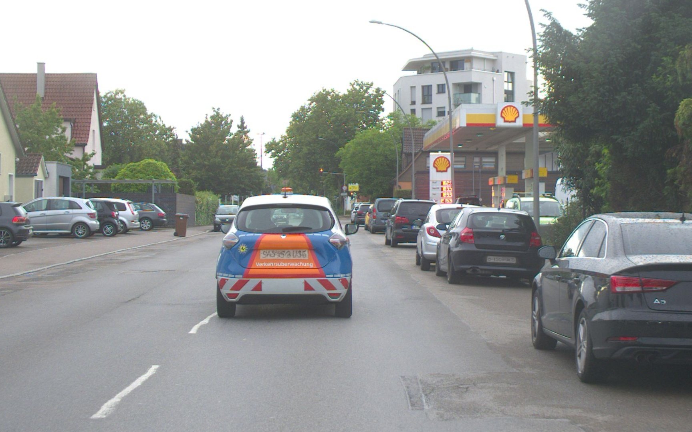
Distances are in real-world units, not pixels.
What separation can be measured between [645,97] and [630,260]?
43.9 feet

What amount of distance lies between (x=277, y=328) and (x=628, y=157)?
1163 cm

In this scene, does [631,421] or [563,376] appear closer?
[631,421]

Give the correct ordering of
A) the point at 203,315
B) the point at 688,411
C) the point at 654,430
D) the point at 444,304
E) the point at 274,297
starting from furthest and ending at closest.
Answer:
the point at 444,304, the point at 203,315, the point at 274,297, the point at 688,411, the point at 654,430

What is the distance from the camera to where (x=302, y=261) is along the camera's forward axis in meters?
16.4

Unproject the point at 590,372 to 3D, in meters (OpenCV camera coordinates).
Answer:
(1.98, 1.26, 11.11)

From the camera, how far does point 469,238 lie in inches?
955

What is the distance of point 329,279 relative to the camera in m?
16.3

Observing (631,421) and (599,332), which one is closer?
(631,421)

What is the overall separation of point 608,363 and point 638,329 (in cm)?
49

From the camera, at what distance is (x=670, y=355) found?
1058cm

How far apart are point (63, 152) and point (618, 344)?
70.9 m

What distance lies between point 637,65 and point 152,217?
4831 centimetres

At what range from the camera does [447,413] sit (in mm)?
9813

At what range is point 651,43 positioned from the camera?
24.4 meters

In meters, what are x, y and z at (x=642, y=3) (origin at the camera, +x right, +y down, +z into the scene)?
(5.42, -3.87, 25.11)

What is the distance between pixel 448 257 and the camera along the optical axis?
27579mm

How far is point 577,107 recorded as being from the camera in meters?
25.1

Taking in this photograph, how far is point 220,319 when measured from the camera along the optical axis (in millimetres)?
16958

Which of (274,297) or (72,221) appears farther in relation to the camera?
(72,221)

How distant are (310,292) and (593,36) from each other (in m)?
12.9

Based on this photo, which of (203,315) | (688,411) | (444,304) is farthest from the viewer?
(444,304)

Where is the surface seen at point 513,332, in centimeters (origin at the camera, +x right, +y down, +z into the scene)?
(190, 132, 1557)
